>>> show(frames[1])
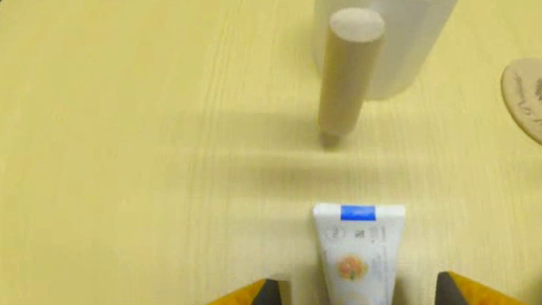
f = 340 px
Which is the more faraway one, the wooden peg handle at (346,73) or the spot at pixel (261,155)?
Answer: spot at pixel (261,155)
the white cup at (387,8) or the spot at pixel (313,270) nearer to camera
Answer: white cup at (387,8)
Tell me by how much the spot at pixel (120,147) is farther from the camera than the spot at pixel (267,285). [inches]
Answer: 3
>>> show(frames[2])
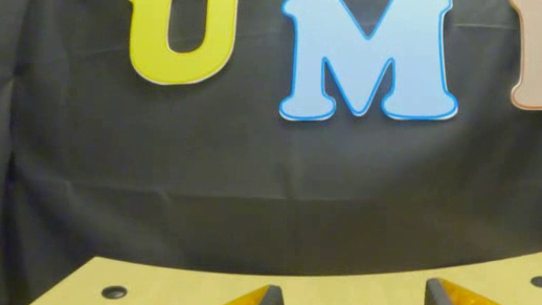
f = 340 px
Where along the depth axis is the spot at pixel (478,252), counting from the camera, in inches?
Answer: 26
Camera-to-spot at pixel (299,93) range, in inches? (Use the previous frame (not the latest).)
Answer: 9
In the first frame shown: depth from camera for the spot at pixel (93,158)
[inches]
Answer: 9
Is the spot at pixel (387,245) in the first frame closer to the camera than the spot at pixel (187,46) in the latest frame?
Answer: Yes
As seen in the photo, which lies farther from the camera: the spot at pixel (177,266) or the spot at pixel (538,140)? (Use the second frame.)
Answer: spot at pixel (177,266)
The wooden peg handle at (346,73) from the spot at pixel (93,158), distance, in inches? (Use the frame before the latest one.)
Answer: 8
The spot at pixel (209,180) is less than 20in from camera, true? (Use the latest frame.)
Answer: No
